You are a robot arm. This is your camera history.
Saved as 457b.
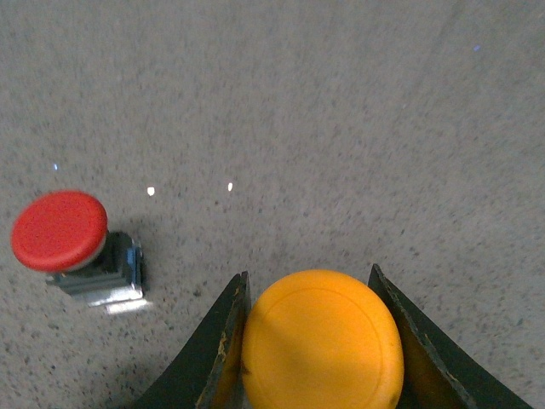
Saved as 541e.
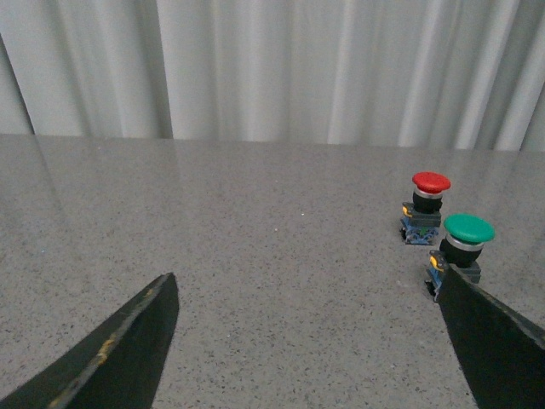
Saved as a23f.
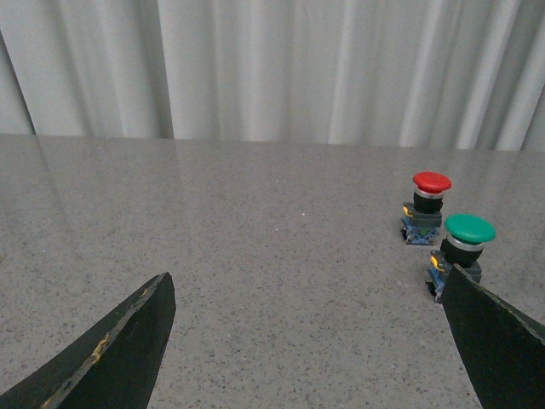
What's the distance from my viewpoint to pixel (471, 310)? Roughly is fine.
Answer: 9 centimetres
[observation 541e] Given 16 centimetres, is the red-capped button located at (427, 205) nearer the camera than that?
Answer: nope
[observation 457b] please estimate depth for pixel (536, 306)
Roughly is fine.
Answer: 21 centimetres
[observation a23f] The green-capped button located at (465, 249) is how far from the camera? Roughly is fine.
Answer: 27 centimetres
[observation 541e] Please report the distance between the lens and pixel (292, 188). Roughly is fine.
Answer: 51 centimetres
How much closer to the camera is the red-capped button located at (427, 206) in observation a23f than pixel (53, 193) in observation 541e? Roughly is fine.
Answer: 13 centimetres
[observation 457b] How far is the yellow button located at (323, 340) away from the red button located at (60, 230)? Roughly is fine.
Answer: 12 centimetres
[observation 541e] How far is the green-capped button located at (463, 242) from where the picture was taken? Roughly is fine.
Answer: 27 centimetres
